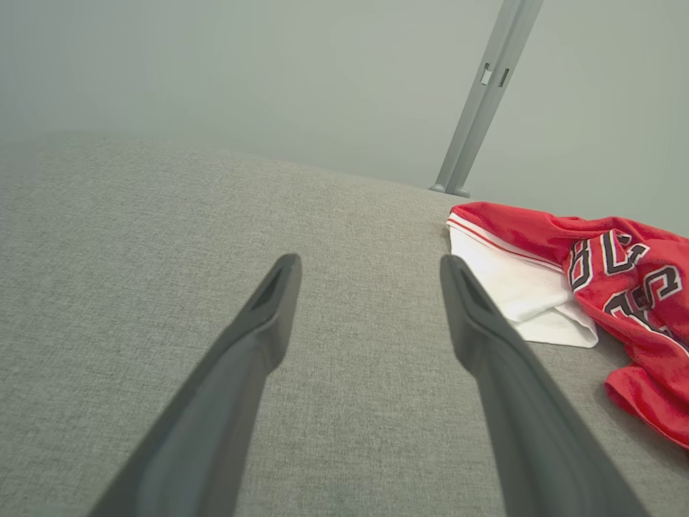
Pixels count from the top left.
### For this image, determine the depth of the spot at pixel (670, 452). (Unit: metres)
0.20 m

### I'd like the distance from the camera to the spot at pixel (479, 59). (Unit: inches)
24 in

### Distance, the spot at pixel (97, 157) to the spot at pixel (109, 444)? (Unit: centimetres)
28 cm

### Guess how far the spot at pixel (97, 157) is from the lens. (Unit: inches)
13 in

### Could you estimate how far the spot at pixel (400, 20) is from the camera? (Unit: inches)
22 in

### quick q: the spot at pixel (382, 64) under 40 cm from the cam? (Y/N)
N

